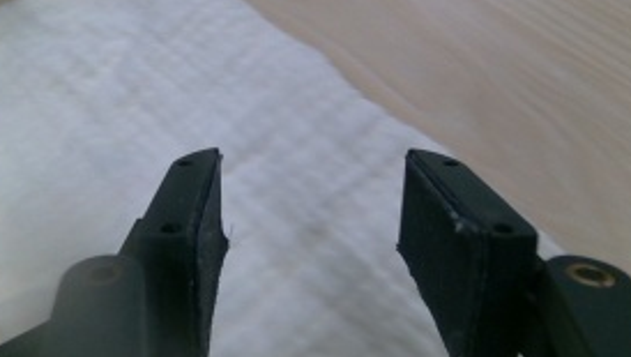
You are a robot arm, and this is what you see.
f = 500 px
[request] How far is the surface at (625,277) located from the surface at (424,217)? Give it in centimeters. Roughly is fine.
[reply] approx. 3 cm
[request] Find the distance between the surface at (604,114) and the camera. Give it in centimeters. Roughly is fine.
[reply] approx. 18 cm
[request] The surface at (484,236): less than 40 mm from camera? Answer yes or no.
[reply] no
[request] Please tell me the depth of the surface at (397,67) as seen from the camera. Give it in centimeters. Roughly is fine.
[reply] approx. 19 cm
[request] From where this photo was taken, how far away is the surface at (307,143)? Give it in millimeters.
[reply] approx. 173 mm
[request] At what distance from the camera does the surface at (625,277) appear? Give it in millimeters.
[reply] approx. 70 mm
